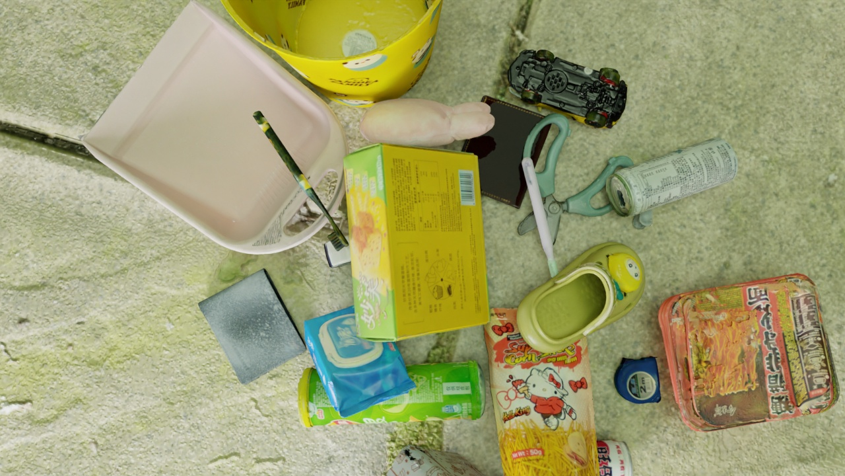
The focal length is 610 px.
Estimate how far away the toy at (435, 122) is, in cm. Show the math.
Opposite edges: (361, 119), (493, 126)
True size parallel to the image plane ≈ 15.8 cm
Apparent size = sqrt((493 - 361)^2 + (126 - 119)^2) = 132 px
Distance from the camera = focal length * true size / apparent size = 610 * 15.8 / 132 = 73.0 cm
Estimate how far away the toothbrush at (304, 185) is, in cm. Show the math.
Opposite edges: (258, 111), (342, 247)
True size parallel to the image plane ≈ 17.8 cm
Apparent size = sqrt((342 - 258)^2 + (247 - 111)^2) = 160 px
Distance from the camera = focal length * true size / apparent size = 610 * 17.8 / 160 = 67.9 cm
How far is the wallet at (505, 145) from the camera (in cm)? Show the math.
Opposite edges: (518, 106), (484, 195)
True size parallel to the image plane ≈ 12.1 cm
Apparent size = sqrt((518 - 484)^2 + (195 - 106)^2) = 95 px
Distance from the camera = focal length * true size / apparent size = 610 * 12.1 / 95 = 77.7 cm
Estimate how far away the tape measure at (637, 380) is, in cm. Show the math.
Opposite edges: (641, 358), (641, 403)
True size parallel to the image plane ≈ 5.7 cm
Apparent size = 403 - 358 = 45 px
Distance from the camera = focal length * true size / apparent size = 610 * 5.7 / 45 = 77.3 cm
